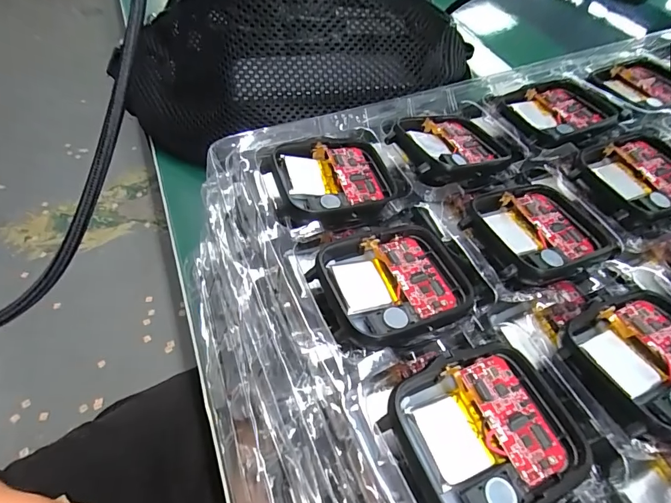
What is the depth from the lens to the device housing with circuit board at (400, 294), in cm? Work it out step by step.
Opposite edges: (334, 335), (468, 278)
True size across the view ≈ 4.5 cm
Size in the image = √((468 - 334)² + (335 - 278)²) = 146 px
Focal length ≈ 400 px
Distance from the camera = focal length · true size / size in the image = 400 · 4.5 / 146 = 12.3 cm
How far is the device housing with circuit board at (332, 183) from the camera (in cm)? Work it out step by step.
Opposite edges: (274, 182), (393, 182)
True size across the view ≈ 4.5 cm
Size in the image = 393 - 274 = 119 px
Distance from the camera = focal length · true size / size in the image = 400 · 4.5 / 119 = 15.1 cm
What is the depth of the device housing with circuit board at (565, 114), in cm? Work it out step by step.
Opposite edges: (508, 121), (611, 103)
True size across the view ≈ 4.7 cm
Size in the image = √((611 - 508)² + (121 - 103)²) = 105 px
Distance from the camera = focal length · true size / size in the image = 400 · 4.7 / 105 = 17.9 cm
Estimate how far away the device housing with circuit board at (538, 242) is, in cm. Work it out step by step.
Opposite edges: (463, 228), (602, 228)
True size across the view ≈ 4.9 cm
Size in the image = 602 - 463 = 139 px
Distance from the camera = focal length · true size / size in the image = 400 · 4.9 / 139 = 14.1 cm
